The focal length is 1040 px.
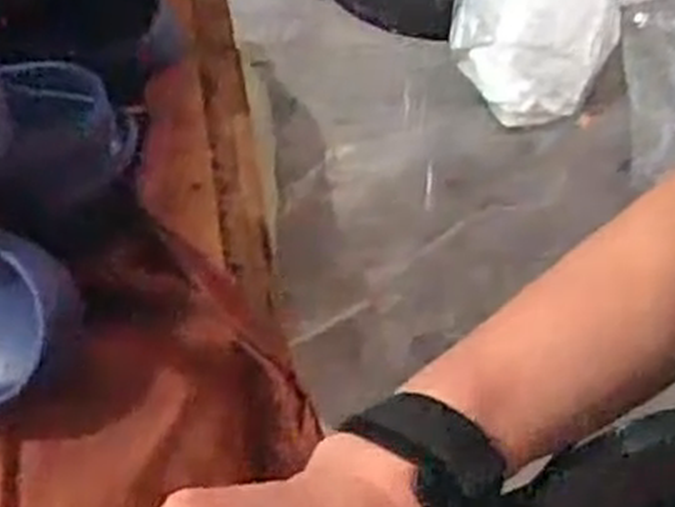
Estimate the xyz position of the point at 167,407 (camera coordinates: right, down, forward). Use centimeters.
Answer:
(-8.0, 7.3, 49.6)

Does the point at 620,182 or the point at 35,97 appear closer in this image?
the point at 35,97

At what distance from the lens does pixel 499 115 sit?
1.45m

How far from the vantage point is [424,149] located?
145.5cm

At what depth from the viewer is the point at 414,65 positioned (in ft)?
5.12

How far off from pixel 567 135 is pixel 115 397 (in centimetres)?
105.6

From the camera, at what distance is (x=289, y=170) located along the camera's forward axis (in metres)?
1.43

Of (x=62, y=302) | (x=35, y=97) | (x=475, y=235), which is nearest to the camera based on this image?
(x=62, y=302)

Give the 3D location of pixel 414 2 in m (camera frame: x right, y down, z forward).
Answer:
(0.121, -0.397, 1.646)

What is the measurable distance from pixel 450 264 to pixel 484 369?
0.92 m

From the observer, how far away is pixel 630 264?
42.7cm

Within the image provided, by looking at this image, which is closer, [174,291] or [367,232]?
[174,291]

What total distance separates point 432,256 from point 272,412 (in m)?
0.86

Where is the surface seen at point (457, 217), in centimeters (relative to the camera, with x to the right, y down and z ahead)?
(16.0, -4.8, 138.5)

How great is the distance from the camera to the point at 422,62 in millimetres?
1563

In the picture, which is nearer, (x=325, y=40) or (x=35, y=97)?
(x=35, y=97)

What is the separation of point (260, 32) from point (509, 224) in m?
0.50

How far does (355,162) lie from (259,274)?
0.90 m

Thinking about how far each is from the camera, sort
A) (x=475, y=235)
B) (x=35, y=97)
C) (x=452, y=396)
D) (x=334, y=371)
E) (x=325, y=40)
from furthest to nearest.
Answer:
(x=325, y=40) > (x=475, y=235) > (x=334, y=371) > (x=35, y=97) > (x=452, y=396)

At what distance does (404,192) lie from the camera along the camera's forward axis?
1419mm

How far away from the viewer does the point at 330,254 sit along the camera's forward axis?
4.390ft

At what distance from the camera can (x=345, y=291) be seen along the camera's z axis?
4.273 ft

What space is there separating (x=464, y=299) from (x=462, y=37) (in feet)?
1.35
